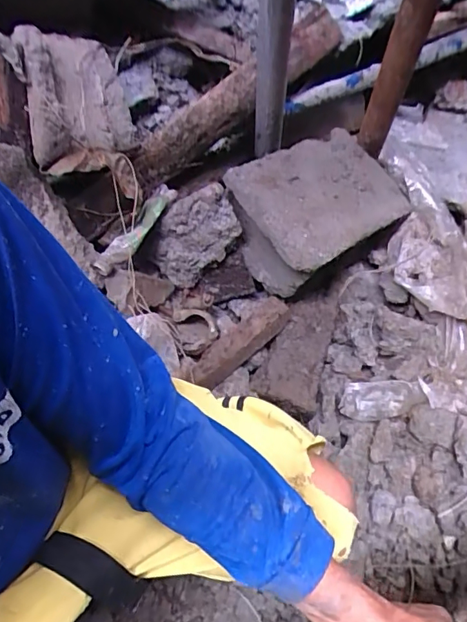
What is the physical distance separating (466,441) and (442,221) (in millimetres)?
390

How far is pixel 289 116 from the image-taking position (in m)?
0.912

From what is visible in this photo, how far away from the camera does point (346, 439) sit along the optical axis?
0.803 metres

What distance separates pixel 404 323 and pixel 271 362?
24.6 cm

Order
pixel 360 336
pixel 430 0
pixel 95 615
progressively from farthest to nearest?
pixel 360 336
pixel 95 615
pixel 430 0

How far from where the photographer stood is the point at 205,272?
84.2 cm

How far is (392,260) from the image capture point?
843 millimetres

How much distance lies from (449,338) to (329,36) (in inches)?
22.37

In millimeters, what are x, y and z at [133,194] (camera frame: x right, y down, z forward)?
(-153, -179, 745)

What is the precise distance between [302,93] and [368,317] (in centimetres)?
42.7

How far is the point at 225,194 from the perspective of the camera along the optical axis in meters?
0.767

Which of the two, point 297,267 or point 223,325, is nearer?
point 297,267

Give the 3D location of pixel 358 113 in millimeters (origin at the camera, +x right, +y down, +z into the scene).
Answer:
(255, -402, 978)

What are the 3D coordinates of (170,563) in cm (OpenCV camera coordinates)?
(-5.8, 23.6, 45.7)

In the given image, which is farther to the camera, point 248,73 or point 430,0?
point 248,73

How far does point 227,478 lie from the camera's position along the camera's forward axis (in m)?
0.411

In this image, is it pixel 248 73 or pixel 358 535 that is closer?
pixel 358 535

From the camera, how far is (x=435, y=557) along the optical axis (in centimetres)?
73.3

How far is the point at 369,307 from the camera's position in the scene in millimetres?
861

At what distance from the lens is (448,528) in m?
0.734

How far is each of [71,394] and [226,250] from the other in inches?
19.41

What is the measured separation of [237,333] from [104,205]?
30.7cm

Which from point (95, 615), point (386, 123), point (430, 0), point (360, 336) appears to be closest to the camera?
point (430, 0)
